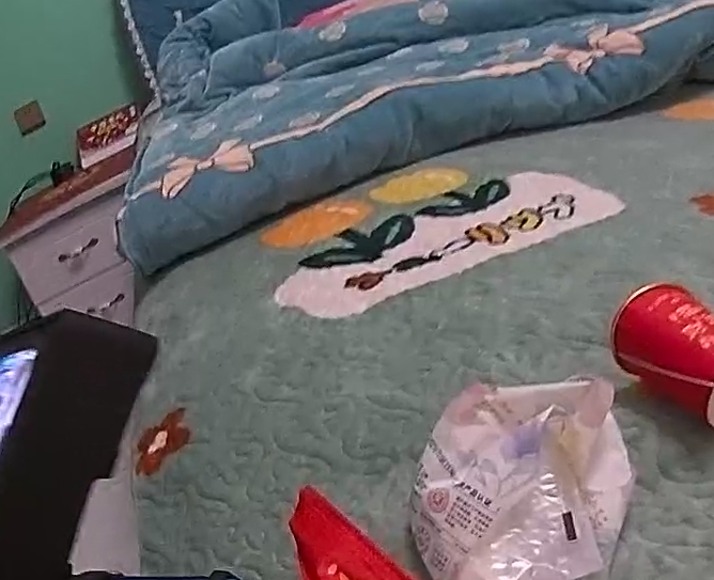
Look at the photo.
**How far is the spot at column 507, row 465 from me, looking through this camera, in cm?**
about 30.0 cm

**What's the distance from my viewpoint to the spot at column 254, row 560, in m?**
about 0.369 m

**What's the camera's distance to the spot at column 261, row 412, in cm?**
about 48.2 cm

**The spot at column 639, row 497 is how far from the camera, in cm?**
about 31.7 cm

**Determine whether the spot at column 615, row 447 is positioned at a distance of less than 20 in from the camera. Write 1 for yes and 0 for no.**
1

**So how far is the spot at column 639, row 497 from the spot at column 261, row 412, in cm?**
about 27.7 cm

